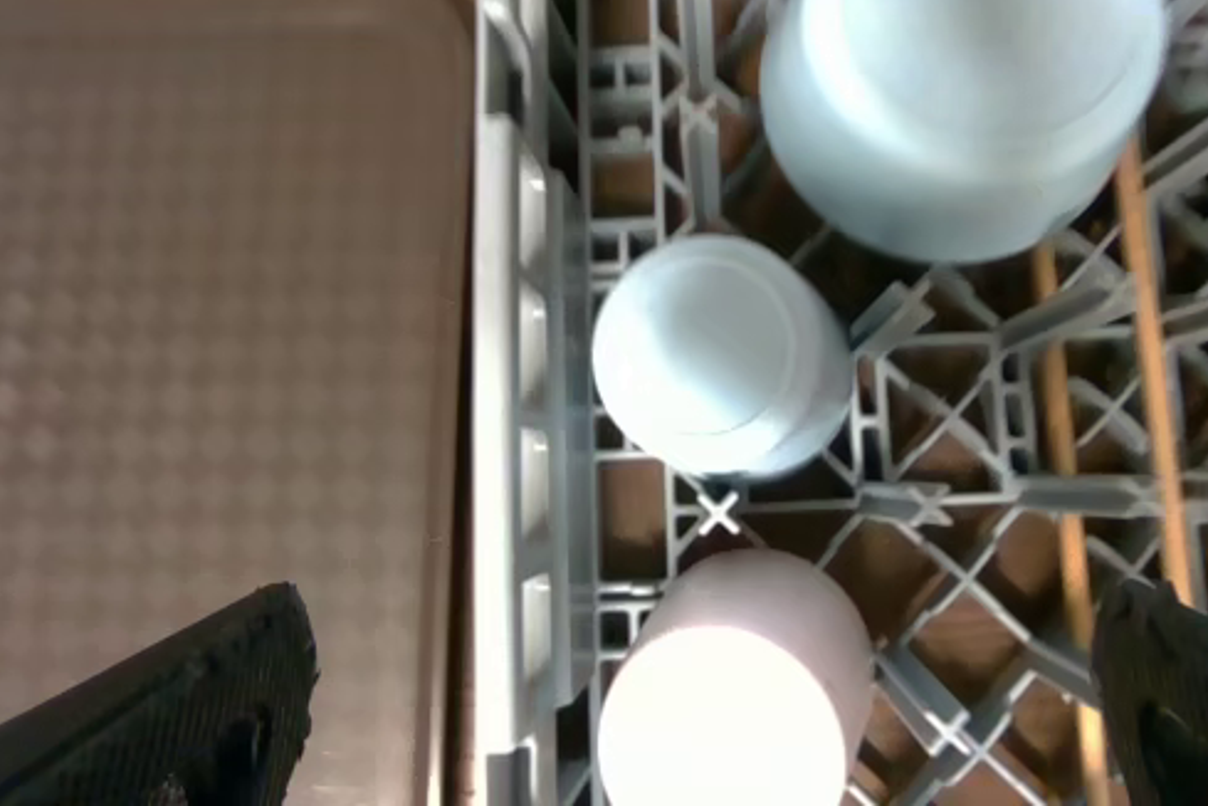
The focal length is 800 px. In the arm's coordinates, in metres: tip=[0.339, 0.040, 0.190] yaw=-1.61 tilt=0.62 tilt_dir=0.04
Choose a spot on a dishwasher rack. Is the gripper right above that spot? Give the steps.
Dishwasher rack: at (623, 159)
Going straight down, the gripper lands at: (712, 569)
Gap right in the image ~ -0.035 m
Gap up in the image ~ 0.148 m
Image right, in the arm's axes = (cos(yaw), sin(yaw)) = (cos(-1.61), sin(-1.61)) = (-0.039, -0.999)
Image up, in the arm's axes = (-sin(yaw), cos(yaw)) = (0.999, -0.039)
Move = gap right * image right + gap up * image up = -0.035 * (-0.039, -0.999) + 0.148 * (0.999, -0.039) = (0.149, 0.029) m
Target = tip + move = (0.339, 0.040) + (0.149, 0.029) = (0.488, 0.069) m
Distance to move = sqrt(0.149**2 + 0.029**2) = 0.152 m
Lined up (within 0.02 m)? 0.152 >= 0.02, so no
